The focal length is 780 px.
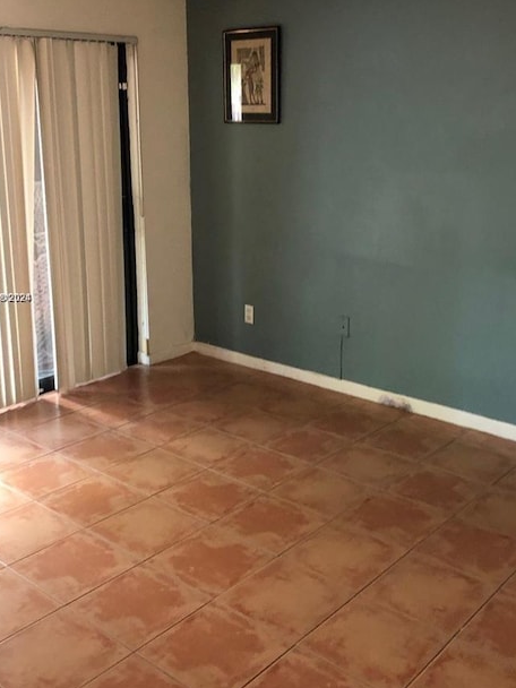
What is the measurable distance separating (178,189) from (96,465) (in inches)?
72.6

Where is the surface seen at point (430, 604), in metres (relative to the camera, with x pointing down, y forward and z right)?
(0.79, 2.45, 0.53)

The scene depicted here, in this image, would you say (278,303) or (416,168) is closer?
(416,168)

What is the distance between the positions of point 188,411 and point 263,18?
80.5 inches

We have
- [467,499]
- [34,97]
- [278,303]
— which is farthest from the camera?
[278,303]

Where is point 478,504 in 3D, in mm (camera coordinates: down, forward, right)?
(605, 3029, 834)

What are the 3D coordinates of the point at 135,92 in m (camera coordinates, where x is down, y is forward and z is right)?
(-1.35, 4.14, -0.66)

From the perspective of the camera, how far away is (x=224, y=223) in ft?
14.5

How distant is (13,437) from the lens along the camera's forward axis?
11.8ft

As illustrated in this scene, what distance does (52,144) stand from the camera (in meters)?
3.77

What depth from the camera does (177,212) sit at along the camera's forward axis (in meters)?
4.52

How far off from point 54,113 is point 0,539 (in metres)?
2.05

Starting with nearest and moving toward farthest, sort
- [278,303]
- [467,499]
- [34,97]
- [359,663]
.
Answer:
[359,663]
[467,499]
[34,97]
[278,303]

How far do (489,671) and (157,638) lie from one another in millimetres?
919

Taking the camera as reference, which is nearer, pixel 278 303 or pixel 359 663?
pixel 359 663

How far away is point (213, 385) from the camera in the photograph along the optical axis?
4.26 m

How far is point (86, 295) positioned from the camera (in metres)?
4.14

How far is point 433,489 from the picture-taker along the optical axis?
314cm

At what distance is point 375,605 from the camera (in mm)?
2442

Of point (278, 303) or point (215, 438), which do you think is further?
point (278, 303)

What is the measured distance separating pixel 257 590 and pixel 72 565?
0.62m

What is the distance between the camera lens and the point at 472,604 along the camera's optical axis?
245 cm

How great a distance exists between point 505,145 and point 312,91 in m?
1.05
